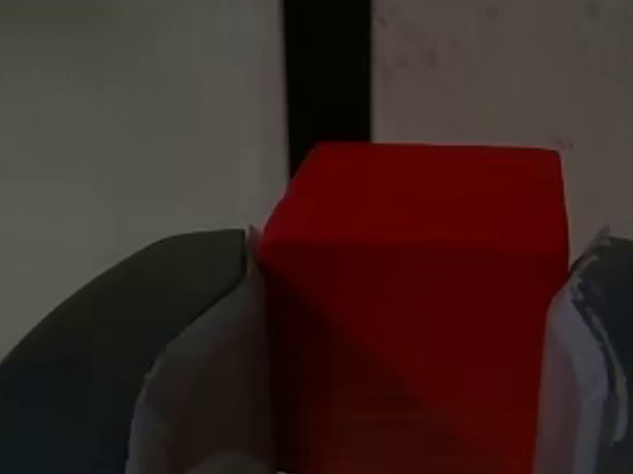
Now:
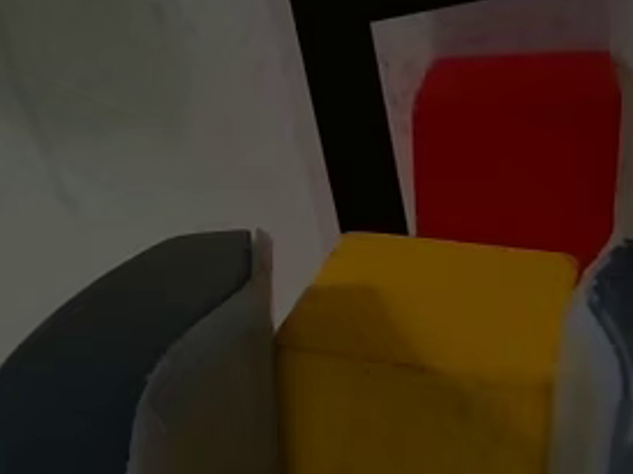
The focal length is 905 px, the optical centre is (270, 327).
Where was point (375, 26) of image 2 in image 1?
out of view
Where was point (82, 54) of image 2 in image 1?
out of view
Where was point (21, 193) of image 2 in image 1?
out of view
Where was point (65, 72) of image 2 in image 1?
out of view
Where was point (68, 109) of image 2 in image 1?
out of view
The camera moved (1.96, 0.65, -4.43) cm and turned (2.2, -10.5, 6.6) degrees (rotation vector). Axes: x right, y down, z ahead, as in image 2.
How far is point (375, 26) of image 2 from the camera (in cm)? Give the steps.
Match in image 1: out of view, so can't triangulate
Estimated depth ≈ 21.4 cm
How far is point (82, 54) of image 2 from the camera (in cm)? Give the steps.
Match in image 1: out of view, so can't triangulate
Estimated depth ≈ 23.7 cm
